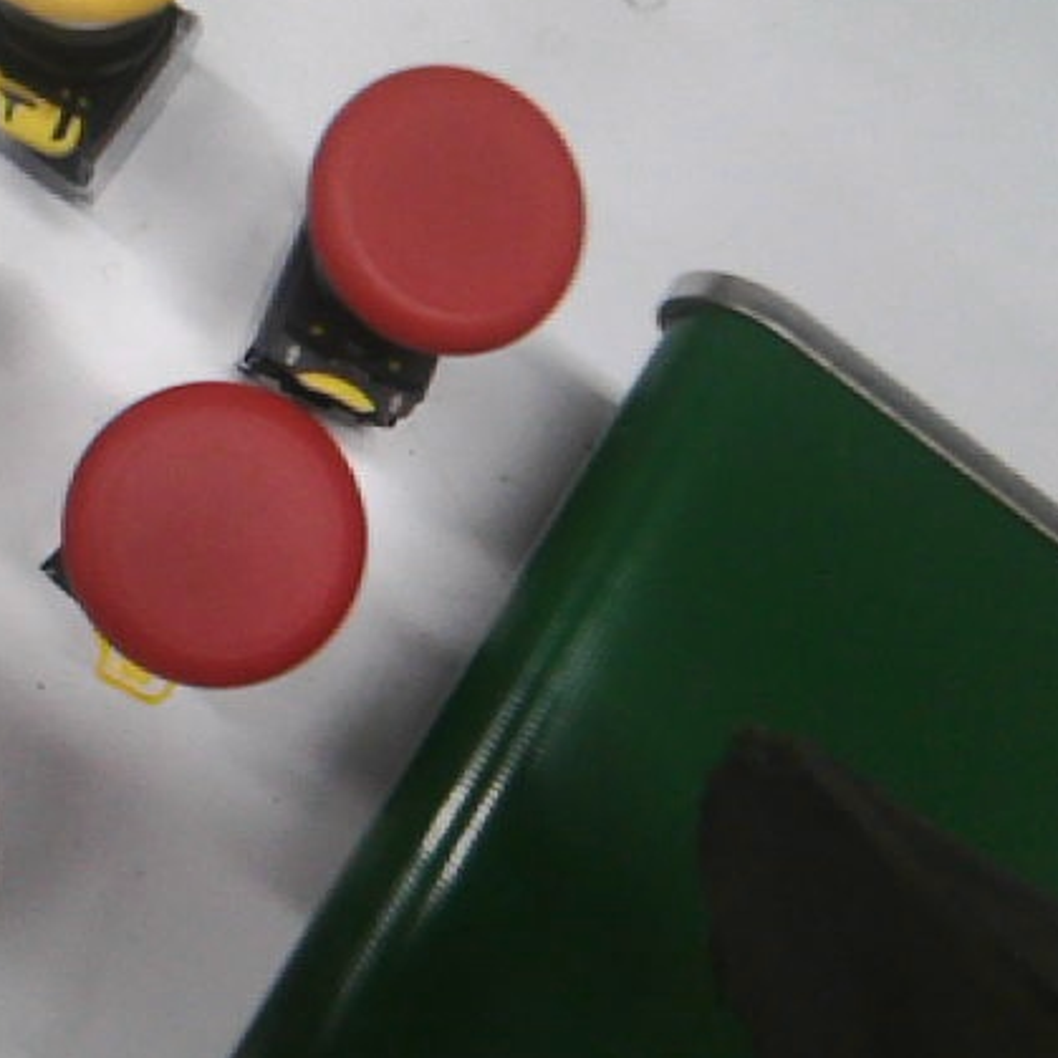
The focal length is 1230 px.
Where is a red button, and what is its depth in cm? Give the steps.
Position in the image: (215, 513)
Edges: (108, 426), (322, 640)
Size in the image = √((322 - 108)² + (640 - 426)²) = 303 px
Actual size ≈ 3.7 cm
Depth = focal length · actual size / size in the image = 1230 · 3.7 / 303 = 15.0 cm
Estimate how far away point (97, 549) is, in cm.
14.9
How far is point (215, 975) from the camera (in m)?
0.221
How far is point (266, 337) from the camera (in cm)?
19.9
